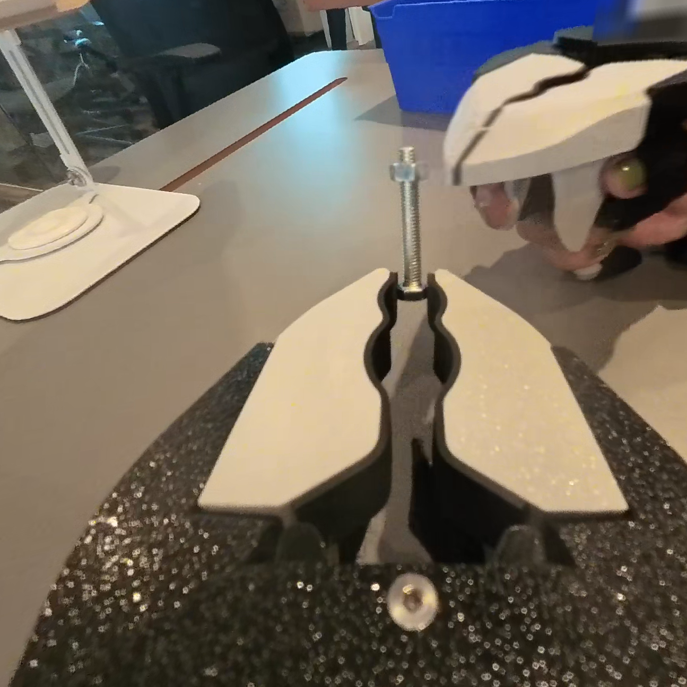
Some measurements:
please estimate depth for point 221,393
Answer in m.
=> Close to 0.088 m.
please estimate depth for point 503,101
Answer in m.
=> Close to 0.116 m.
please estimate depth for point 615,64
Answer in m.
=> Close to 0.126 m.
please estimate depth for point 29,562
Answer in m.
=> Close to 0.202 m.
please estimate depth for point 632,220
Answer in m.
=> Close to 0.143 m.
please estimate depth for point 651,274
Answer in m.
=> Close to 0.212 m.
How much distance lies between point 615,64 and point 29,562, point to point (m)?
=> My estimate is 0.292 m.
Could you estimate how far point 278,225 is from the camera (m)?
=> Depth: 0.346 m.
